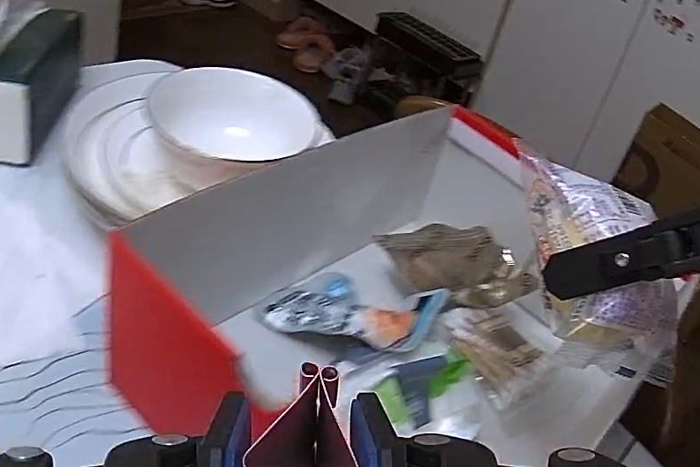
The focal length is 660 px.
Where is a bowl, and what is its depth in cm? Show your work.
Pixel: (206, 114)
Edge pixels: (145, 105), (318, 127)
Apparent span = sqrt((318 - 145)^2 + (127 - 105)^2) = 174 px
True span: about 11.6 cm
Distance from the camera = focal length * true span / apparent span = 660 * 11.6 / 174 = 44.0 cm
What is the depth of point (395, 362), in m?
0.339
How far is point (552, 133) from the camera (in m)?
1.939
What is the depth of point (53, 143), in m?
0.506
